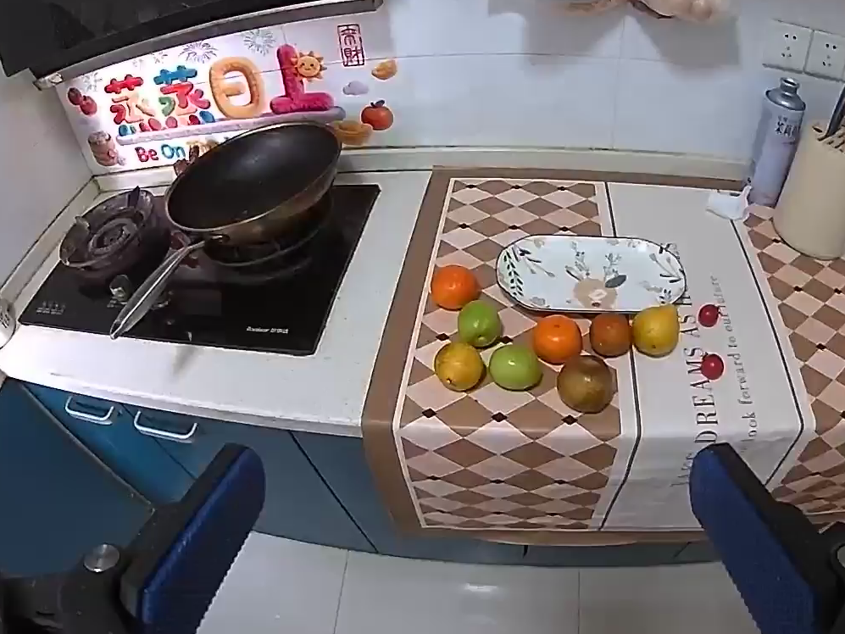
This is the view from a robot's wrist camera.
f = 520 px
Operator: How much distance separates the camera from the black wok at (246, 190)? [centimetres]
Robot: 85.0
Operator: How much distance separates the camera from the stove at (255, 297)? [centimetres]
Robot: 75.9
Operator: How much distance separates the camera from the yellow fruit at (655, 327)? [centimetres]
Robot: 62.4
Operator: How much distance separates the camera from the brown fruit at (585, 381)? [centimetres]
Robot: 57.8
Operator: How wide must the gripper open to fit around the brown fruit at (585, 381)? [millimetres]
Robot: 68
